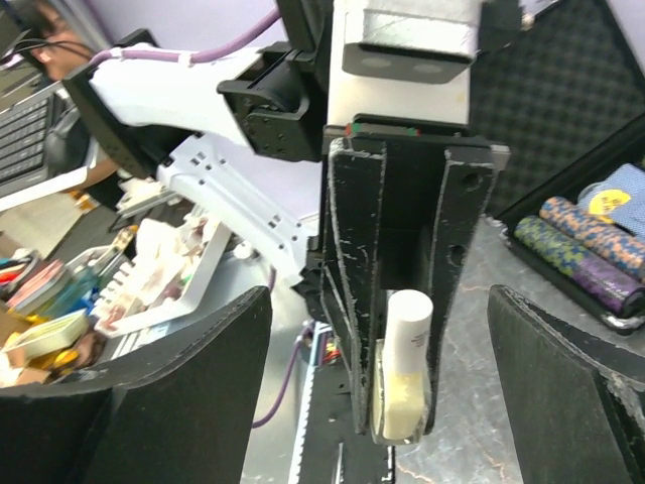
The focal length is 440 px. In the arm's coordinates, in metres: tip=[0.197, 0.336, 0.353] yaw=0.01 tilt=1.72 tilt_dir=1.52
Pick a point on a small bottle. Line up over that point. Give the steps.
Small bottle: at (403, 383)
Where the gripper would land: (389, 307)
Error right in the picture: about -0.007 m (measured in the arm's xy plane; from this camera angle, the point appears right of the landing spot)
Error up in the picture: about -0.012 m
Picture right, in the arm's axes = (cos(yaw), sin(yaw)) = (cos(0.01), sin(0.01)) = (1.000, 0.010)
Picture up, in the arm's axes = (-sin(yaw), cos(yaw)) = (-0.010, 1.000)
Move = error right * picture right + error up * picture up = -0.007 * (1.000, 0.010) + (-0.012) * (-0.010, 1.000) = (-0.007, -0.012) m
Target = tip + move = (0.197, 0.336) + (-0.007, -0.012) = (0.190, 0.324) m
Distance to move = sqrt((-0.007)^2 + (-0.012)^2) = 0.014 m
Lined up to begin with (within 0.02 m)? 0.014 < 0.02, so yes
